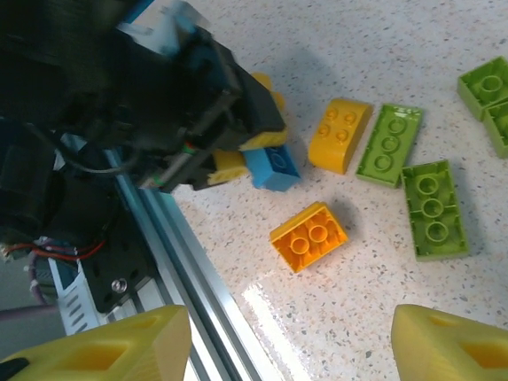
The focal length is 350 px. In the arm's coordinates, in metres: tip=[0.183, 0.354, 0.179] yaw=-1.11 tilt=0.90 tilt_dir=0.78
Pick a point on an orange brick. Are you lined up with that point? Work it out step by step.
Orange brick: at (308, 236)
Going straight down, the gripper lands at: (378, 328)
Offset right in the image ≈ -0.040 m
Offset up in the image ≈ 0.062 m
Image right, in the arm's axes = (cos(yaw), sin(yaw)) = (cos(-1.11), sin(-1.11)) = (0.445, -0.896)
Image up, in the arm's axes = (-sin(yaw), cos(yaw)) = (0.896, 0.445)
Move = offset right * image right + offset up * image up = -0.040 * (0.445, -0.896) + 0.062 * (0.896, 0.445) = (0.038, 0.063) m
Goal = tip + move = (0.183, 0.354) + (0.038, 0.063) = (0.221, 0.417) m
Length of the move = sqrt(0.038^2 + 0.063^2) = 0.074 m
Lined up (within 0.02 m)? 0.074 >= 0.02, so no
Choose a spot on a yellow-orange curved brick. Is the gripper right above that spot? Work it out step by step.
Yellow-orange curved brick: at (339, 136)
Going straight down, the gripper lands at: (378, 328)
Offset right in the image ≈ -0.012 m
Offset up in the image ≈ 0.141 m
Image right, in the arm's axes = (cos(yaw), sin(yaw)) = (cos(-1.11), sin(-1.11)) = (0.445, -0.896)
Image up, in the arm's axes = (-sin(yaw), cos(yaw)) = (0.896, 0.445)
Move = offset right * image right + offset up * image up = -0.012 * (0.445, -0.896) + 0.141 * (0.896, 0.445) = (0.121, 0.073) m
Goal = tip + move = (0.183, 0.354) + (0.121, 0.073) = (0.304, 0.427) m
Length of the move = sqrt(0.121^2 + 0.073^2) = 0.141 m
Lined up (within 0.02 m)? 0.141 >= 0.02, so no
